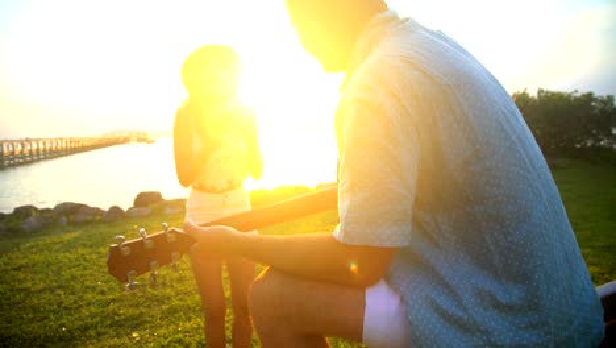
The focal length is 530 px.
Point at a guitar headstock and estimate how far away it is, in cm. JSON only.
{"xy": [146, 253], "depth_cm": 108.6}
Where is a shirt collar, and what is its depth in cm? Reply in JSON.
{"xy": [369, 40], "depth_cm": 81.6}
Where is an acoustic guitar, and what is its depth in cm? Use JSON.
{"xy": [180, 241], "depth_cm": 108.3}
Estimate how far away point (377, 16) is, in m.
0.820
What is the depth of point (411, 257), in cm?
76.8
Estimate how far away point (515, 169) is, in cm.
71.8
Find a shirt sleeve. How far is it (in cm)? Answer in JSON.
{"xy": [375, 170], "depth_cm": 69.7}
